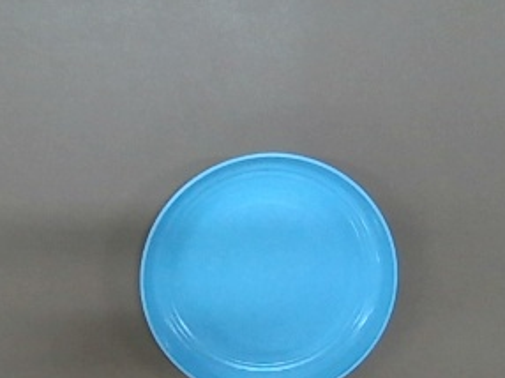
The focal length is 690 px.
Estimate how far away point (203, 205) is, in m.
0.527
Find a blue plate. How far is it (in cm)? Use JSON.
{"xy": [267, 265], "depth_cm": 53.8}
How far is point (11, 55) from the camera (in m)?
0.513
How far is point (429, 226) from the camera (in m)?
0.544
